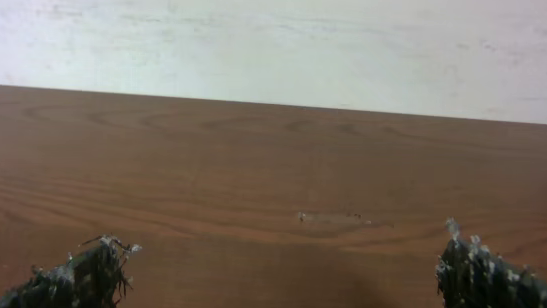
Prompt: Depth-wise, the spot at pixel [103, 263] or the spot at pixel [406, 85]: which comes first?
Response: the spot at pixel [103, 263]

Prompt: Depth comparison between the spot at pixel [425, 134] and the spot at pixel [368, 209]: which is farther?
Response: the spot at pixel [425, 134]

Prompt: Is the camera more than 10 cm away from the spot at pixel [286, 296]? Return a boolean.
Response: true

Prompt: Which is at less depth: the spot at pixel [424, 102] or the spot at pixel [461, 2]?
Response: the spot at pixel [461, 2]

Prompt: Find the distance between the spot at pixel [425, 134] and the spot at pixel [103, 263]. In cm, please.
Response: 55.5 cm

